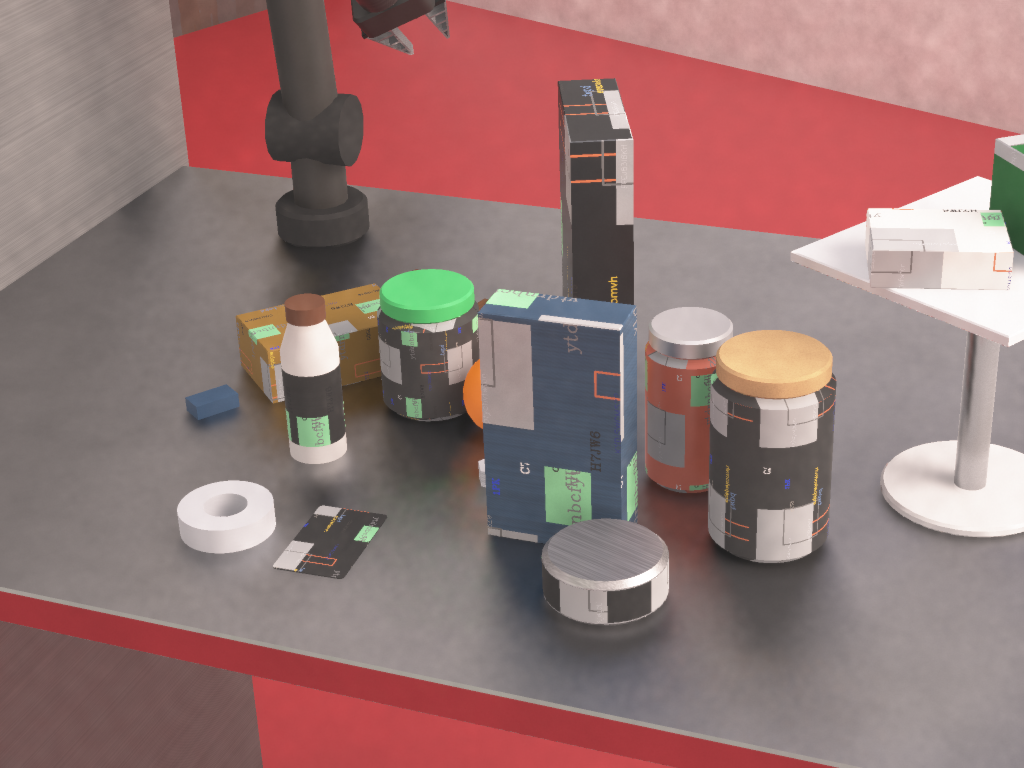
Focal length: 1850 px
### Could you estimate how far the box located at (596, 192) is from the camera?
About 1.44 meters.

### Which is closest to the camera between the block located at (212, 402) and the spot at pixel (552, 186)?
The block located at (212, 402).

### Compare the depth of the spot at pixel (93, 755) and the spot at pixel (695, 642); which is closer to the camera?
The spot at pixel (695, 642).

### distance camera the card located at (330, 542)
About 1.31 meters.

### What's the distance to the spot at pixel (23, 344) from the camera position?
About 1.62 meters.

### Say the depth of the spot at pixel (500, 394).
About 1.26 meters.

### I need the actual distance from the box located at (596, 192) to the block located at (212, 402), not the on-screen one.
About 0.35 meters.

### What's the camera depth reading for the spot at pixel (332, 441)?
About 1.41 meters.

